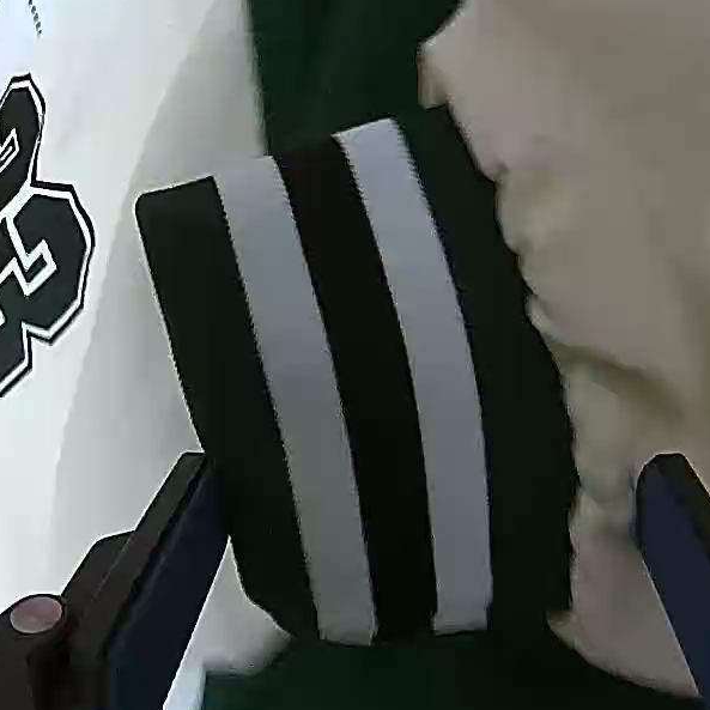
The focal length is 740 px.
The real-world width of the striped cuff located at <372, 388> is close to 56 mm.
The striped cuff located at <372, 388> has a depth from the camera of 110 mm.
